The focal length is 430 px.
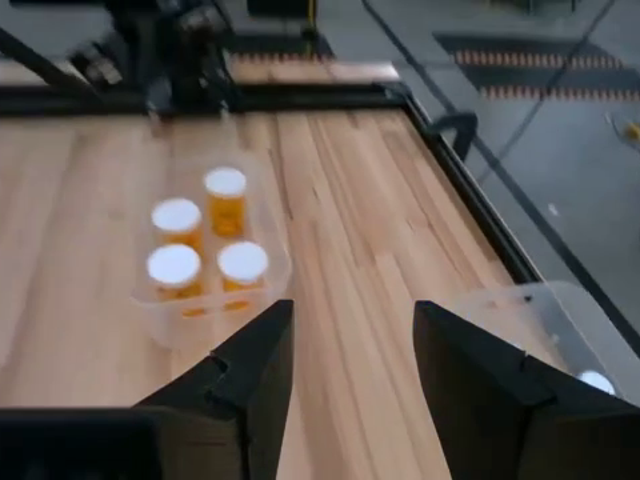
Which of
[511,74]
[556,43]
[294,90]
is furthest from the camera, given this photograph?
[556,43]

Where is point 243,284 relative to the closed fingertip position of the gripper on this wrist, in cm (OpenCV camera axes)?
(-7.8, 2.1, 27.3)

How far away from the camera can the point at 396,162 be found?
2.134ft

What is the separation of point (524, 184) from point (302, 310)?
1888 millimetres

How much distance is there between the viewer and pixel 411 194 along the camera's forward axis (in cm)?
60.1

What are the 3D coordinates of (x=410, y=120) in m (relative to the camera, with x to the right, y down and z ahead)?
(0.155, -0.205, 0.744)

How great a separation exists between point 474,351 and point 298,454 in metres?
0.310

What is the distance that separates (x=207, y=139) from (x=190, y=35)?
0.646 ft

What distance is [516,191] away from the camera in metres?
2.002

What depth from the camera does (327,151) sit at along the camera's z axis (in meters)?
0.651

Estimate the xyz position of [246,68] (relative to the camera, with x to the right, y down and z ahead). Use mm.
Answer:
(-134, -312, 786)

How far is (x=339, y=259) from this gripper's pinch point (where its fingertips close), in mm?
389

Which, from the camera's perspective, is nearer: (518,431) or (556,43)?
(518,431)

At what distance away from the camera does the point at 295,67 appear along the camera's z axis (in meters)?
0.821

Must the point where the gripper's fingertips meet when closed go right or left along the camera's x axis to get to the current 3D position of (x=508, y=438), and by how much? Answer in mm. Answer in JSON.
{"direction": "right", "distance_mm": 18}

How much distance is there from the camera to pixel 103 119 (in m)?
0.641

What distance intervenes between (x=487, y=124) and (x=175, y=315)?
2.363m

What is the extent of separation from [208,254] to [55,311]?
155 millimetres

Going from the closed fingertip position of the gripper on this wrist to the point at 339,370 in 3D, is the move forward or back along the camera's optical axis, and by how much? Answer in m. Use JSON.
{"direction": "forward", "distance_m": 0.291}

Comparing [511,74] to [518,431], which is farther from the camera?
[511,74]

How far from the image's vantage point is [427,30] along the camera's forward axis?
3248 mm

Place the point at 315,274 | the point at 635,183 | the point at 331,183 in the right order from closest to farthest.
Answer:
the point at 315,274 < the point at 331,183 < the point at 635,183

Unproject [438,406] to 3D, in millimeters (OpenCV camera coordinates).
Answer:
(25, 35, 91)

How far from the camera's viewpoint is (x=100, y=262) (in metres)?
0.453

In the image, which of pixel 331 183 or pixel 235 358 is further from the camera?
pixel 331 183

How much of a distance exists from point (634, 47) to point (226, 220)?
434.7 cm

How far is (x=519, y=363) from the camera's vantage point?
7.2cm
